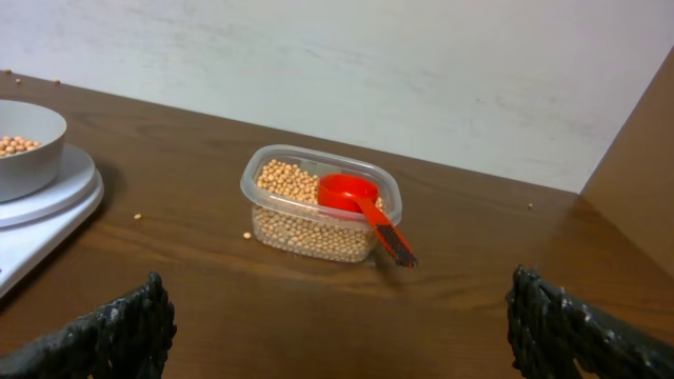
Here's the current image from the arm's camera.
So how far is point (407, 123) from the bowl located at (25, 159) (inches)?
approx. 20.6 in
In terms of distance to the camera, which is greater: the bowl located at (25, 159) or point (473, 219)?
point (473, 219)
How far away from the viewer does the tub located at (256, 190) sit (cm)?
approx. 31.0 cm
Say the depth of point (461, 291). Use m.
approx. 0.356 m
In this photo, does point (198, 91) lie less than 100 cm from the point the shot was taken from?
yes
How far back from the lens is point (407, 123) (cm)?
approx. 61.7 cm
